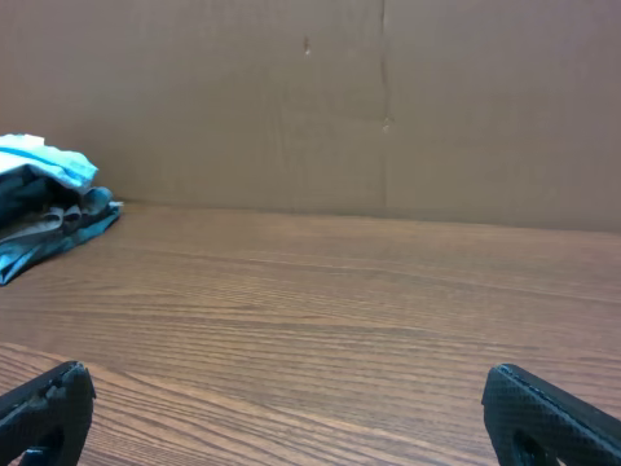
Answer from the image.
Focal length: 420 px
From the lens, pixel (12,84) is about 71.5cm away.
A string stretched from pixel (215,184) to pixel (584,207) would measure 53.6cm.
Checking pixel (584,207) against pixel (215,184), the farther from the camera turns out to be pixel (215,184).
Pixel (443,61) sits 53.0cm from the camera.
